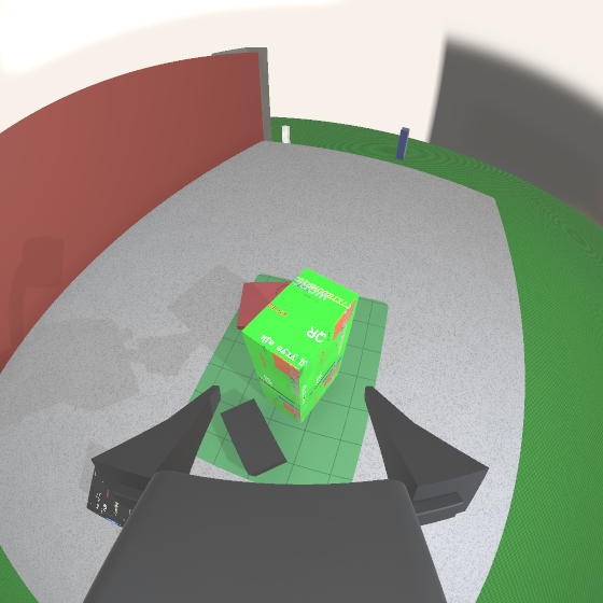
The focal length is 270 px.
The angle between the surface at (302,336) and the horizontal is 0°.
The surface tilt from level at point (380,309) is 0°.
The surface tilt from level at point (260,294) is 0°.
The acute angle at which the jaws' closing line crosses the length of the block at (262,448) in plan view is 61°.
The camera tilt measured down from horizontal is 51°.
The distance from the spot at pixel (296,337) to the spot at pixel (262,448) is 15.8 cm.
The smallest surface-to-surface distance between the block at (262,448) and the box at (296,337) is 1.7 cm.
